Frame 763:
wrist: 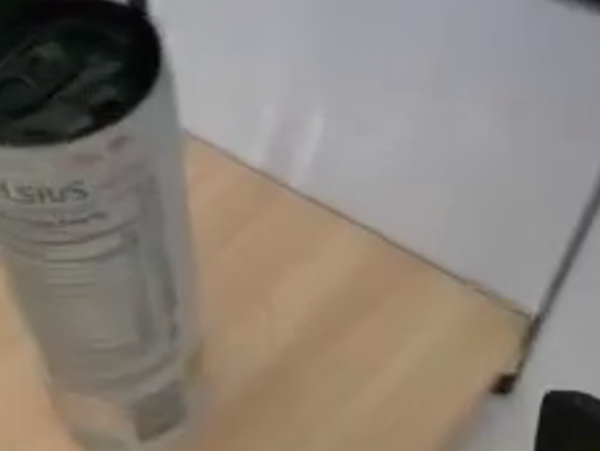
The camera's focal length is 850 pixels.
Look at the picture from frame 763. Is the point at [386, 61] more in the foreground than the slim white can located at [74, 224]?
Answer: no
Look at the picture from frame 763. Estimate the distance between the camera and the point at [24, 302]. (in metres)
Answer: From the lens, the point at [24, 302] is about 0.222 m away.
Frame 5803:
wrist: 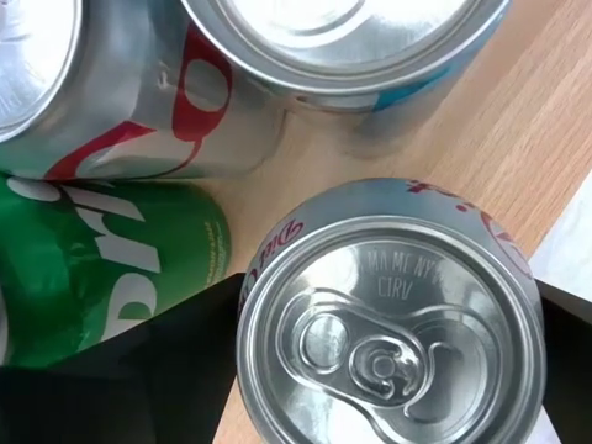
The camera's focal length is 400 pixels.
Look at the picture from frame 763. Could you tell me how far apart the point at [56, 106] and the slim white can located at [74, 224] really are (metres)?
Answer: The distance from the point at [56, 106] to the slim white can located at [74, 224] is 0.028 m.
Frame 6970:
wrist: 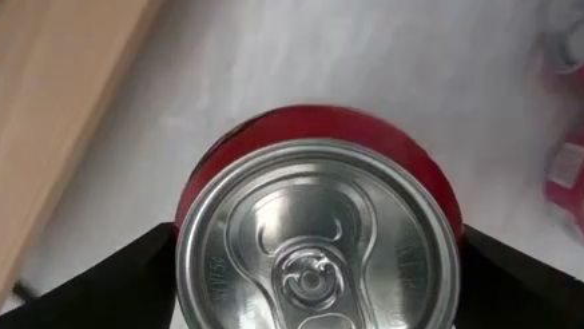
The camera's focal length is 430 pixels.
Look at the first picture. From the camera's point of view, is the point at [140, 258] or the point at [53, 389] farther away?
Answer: Between the point at [53, 389] and the point at [140, 258], the more distant from the lens is the point at [53, 389].
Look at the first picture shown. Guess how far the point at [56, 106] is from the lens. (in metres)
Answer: The range from the camera to the point at [56, 106] is 0.189 m.
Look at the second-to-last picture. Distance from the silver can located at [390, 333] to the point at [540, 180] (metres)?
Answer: Between the point at [540, 180] and the silver can located at [390, 333], the distance is 0.143 m.
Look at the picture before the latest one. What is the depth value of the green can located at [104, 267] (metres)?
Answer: The green can located at [104, 267] sits 0.105 m from the camera.
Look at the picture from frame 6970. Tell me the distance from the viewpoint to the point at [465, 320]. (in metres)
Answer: The image puts the point at [465, 320] at a depth of 0.092 m.
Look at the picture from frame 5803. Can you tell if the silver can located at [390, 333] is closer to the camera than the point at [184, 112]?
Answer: yes
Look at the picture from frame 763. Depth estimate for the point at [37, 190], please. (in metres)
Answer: The point at [37, 190] appears at a camera distance of 0.185 m.
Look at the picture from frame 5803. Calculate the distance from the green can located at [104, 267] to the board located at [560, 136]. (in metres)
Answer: Measured in 3D, the distance from the green can located at [104, 267] to the board located at [560, 136] is 0.182 m.
